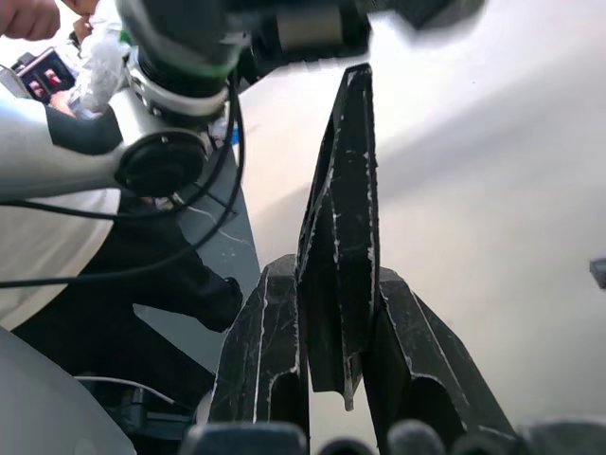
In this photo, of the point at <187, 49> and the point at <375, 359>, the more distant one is the point at <187, 49>.
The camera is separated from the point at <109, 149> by 266 mm.
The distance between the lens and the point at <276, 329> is 63 mm.
